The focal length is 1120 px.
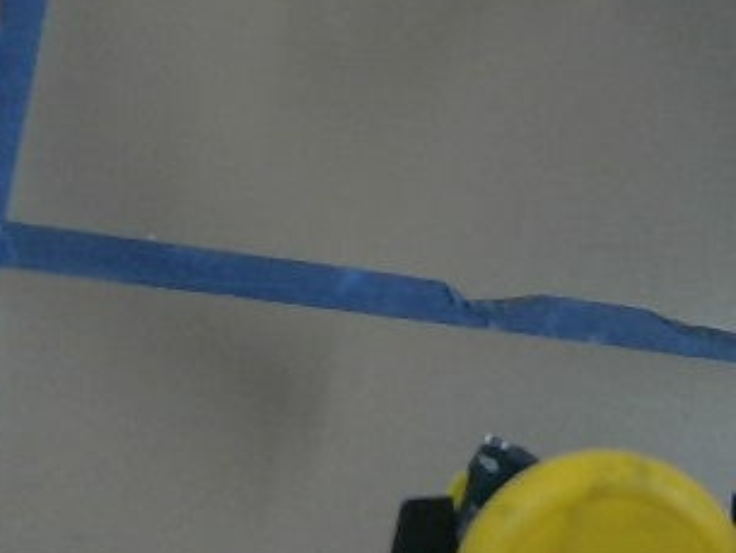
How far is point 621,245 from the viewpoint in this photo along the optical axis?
0.882 ft

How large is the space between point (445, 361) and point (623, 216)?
0.183 feet

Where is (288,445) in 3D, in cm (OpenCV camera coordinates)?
(-1.7, 3.8, 26.3)

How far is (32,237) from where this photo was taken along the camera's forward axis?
0.840ft

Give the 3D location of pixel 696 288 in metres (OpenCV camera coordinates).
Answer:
(0.081, 0.003, 0.271)

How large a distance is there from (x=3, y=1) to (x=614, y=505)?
182mm

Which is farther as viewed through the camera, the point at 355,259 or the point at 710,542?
the point at 355,259

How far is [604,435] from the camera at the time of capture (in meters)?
0.270

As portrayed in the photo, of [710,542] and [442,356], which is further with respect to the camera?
[442,356]

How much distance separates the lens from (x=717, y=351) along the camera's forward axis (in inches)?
10.70

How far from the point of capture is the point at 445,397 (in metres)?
0.266

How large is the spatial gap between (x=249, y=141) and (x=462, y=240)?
0.178ft

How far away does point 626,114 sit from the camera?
0.879ft

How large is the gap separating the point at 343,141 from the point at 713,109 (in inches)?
3.63

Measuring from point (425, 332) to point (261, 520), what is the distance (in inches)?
2.17

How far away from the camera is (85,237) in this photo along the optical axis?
257mm

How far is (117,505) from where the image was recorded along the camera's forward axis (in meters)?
0.260

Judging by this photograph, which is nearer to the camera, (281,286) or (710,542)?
(710,542)

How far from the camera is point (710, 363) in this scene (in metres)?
0.272

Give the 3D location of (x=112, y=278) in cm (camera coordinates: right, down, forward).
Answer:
(-5.6, 0.0, 25.8)

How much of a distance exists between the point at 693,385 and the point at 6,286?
160mm
